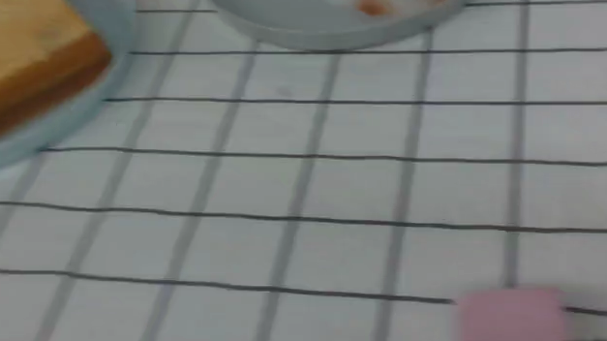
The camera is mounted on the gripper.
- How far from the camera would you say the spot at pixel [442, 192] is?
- 15.8 in
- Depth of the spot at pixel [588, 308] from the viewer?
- 13.7 in
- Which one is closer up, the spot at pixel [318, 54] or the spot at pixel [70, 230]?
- the spot at pixel [70, 230]
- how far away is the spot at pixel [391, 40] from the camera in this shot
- 19.0 in
